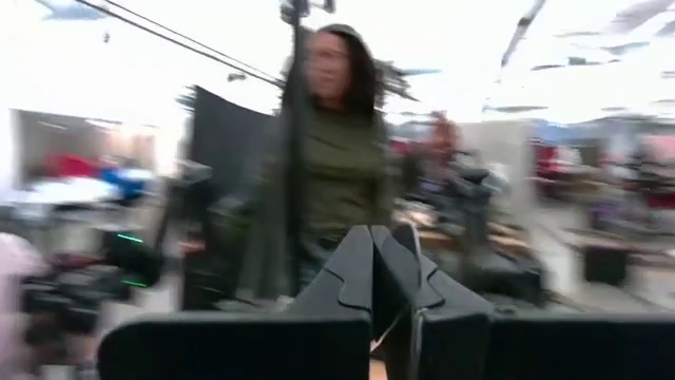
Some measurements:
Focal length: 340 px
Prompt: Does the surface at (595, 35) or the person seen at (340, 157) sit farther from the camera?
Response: The surface at (595, 35).

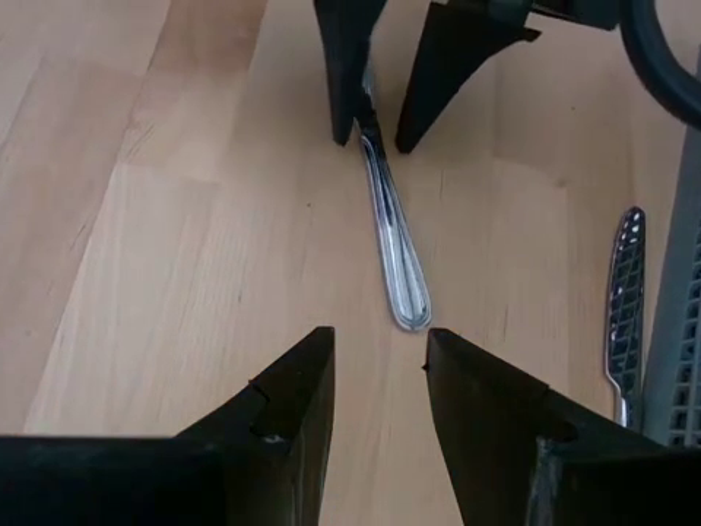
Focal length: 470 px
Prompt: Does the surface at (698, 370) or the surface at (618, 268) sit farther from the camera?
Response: The surface at (618, 268).

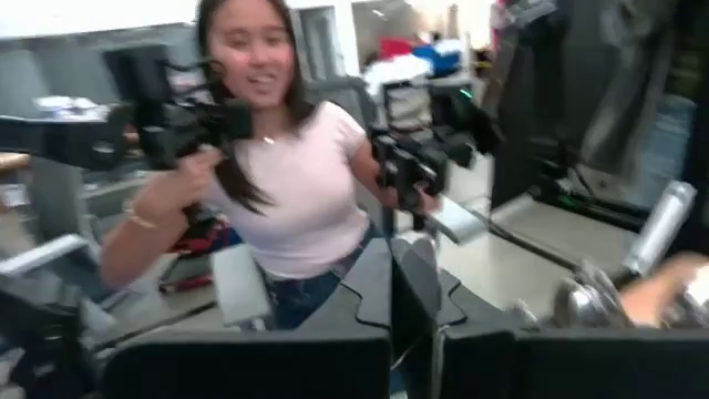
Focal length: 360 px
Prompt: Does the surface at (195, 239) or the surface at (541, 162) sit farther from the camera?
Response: The surface at (195, 239).

